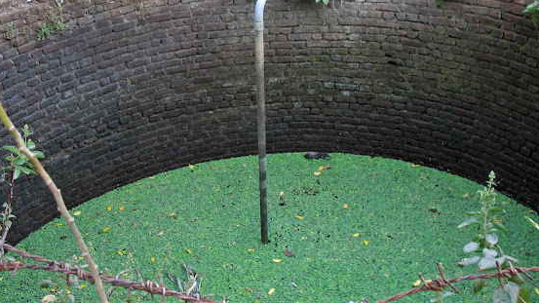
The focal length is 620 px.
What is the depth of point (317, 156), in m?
5.531
